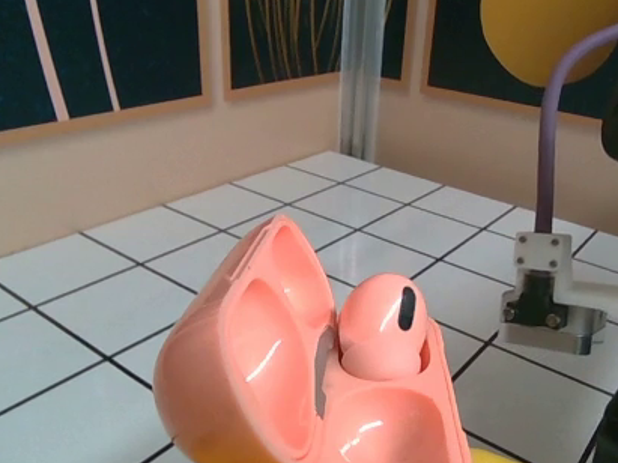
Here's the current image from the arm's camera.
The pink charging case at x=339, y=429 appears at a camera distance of 8 centimeters.
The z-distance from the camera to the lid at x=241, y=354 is 7 centimeters.
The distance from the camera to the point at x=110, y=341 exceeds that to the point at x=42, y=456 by 10 centimeters.
